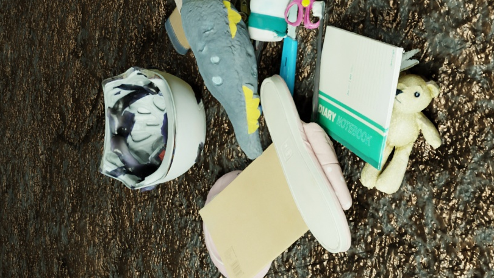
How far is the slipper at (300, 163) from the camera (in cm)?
80.4
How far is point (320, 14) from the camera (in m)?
0.82
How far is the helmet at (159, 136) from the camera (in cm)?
106.2
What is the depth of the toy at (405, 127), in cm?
69.6
